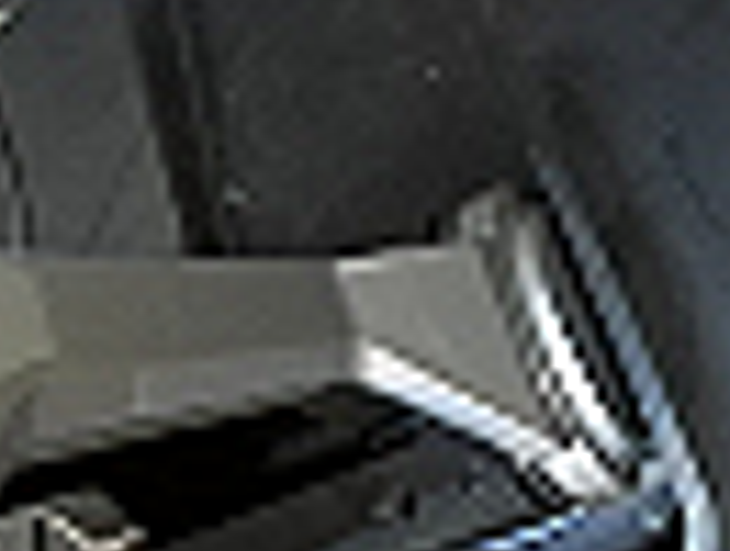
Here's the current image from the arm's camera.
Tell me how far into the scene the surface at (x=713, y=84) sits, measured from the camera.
39.9 centimeters or so.
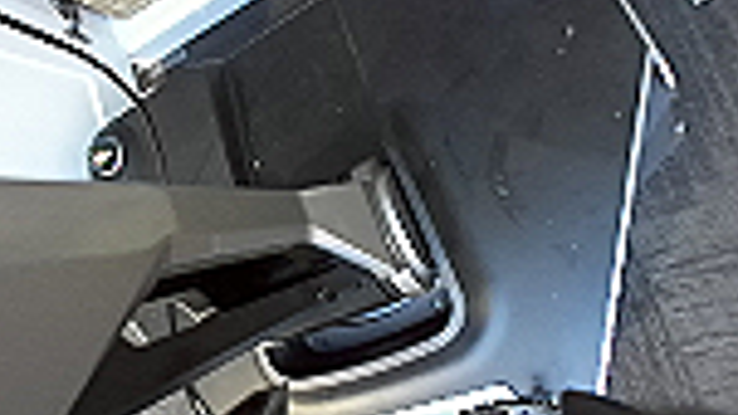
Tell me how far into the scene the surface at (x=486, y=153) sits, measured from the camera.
40.3 centimeters or so.
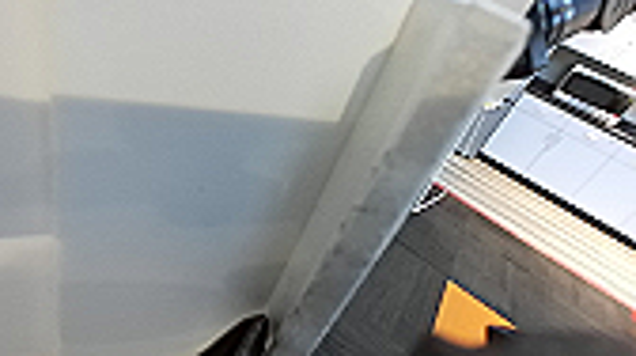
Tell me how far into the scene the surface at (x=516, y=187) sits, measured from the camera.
282.4 centimeters or so.
